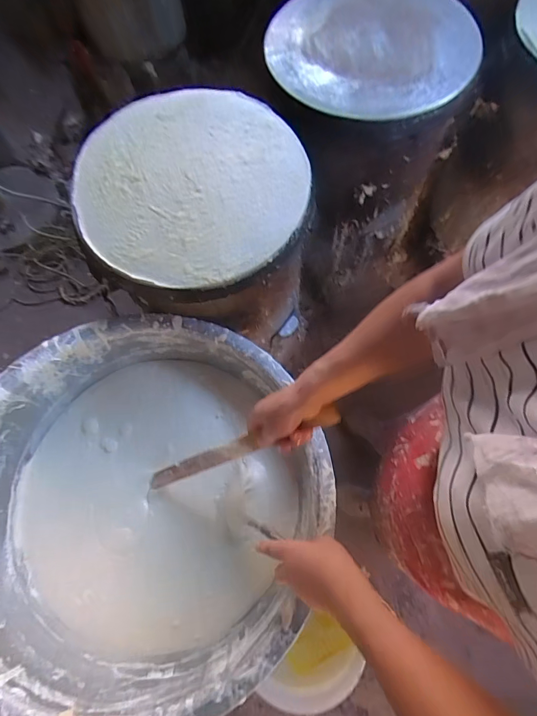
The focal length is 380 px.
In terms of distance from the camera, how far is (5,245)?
4.762 ft

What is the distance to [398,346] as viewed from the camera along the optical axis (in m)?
0.41

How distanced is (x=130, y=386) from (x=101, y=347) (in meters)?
0.09

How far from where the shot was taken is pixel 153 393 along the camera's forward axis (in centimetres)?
68.1

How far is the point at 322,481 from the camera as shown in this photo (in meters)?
0.55

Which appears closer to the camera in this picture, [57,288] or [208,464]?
[208,464]

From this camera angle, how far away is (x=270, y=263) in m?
0.56

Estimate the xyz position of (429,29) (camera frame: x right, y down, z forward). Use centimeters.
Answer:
(27.3, -55.6, 64.0)

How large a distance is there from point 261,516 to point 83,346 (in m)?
0.40

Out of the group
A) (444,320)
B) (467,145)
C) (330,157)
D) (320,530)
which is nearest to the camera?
(444,320)

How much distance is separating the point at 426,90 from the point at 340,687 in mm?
1049

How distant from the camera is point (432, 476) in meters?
0.46

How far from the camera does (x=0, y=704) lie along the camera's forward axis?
43.5cm

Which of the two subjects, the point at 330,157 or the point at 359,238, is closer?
the point at 330,157

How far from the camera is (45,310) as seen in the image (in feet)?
4.58

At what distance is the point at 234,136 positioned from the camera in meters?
0.61

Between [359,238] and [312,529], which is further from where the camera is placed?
[359,238]

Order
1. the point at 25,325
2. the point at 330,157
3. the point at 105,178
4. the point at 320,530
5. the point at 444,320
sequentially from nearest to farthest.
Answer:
the point at 444,320
the point at 320,530
the point at 105,178
the point at 330,157
the point at 25,325

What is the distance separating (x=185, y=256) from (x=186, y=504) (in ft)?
1.30

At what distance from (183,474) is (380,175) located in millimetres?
658

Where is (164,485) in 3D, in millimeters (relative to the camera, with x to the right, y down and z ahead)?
(-170, 208, 619)

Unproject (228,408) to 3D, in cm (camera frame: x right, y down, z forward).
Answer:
(-7.1, 9.0, 66.8)

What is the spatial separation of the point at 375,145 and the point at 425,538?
63.2 cm
